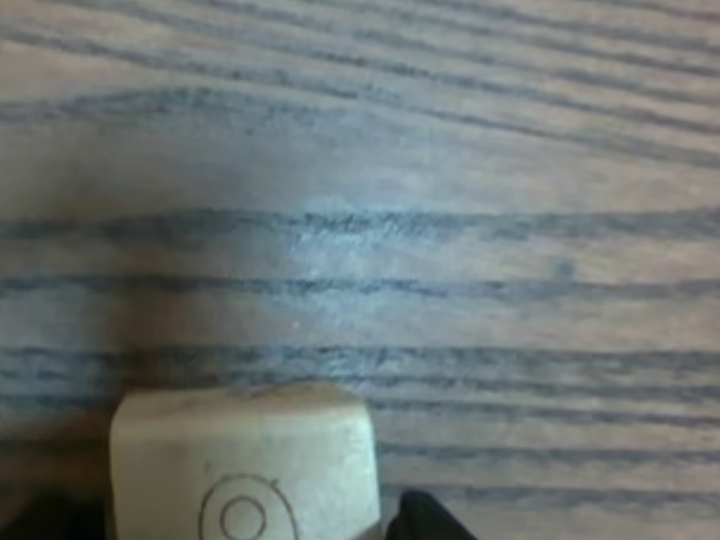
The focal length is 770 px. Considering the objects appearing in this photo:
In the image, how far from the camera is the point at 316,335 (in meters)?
0.119

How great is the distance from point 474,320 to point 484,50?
0.141 ft

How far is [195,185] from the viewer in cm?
11.6

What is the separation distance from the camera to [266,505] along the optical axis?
0.287 ft

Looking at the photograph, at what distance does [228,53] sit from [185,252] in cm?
3.2

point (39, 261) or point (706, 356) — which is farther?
point (706, 356)

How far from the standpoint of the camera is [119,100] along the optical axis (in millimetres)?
114

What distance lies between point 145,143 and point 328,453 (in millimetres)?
56

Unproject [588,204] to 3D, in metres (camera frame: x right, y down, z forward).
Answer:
(0.035, -0.010, 0.130)

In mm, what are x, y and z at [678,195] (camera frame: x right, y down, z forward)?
(50, -12, 133)

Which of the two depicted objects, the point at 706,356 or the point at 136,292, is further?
the point at 706,356

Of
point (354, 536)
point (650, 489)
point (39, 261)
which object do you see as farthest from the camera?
point (650, 489)

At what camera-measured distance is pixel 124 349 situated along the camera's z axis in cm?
11.3

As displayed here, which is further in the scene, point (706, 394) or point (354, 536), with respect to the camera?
point (706, 394)

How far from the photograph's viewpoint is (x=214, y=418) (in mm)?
88

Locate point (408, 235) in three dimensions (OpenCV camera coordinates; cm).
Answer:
(0.7, -0.5, 12.3)

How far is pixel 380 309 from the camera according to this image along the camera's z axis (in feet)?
0.399

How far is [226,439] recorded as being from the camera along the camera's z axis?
8.7 centimetres

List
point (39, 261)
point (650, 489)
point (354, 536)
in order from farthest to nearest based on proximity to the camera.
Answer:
1. point (650, 489)
2. point (39, 261)
3. point (354, 536)

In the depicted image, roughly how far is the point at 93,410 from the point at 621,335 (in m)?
0.083

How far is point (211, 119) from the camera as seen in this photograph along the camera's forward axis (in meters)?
0.117

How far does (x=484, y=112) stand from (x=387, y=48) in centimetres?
1.8
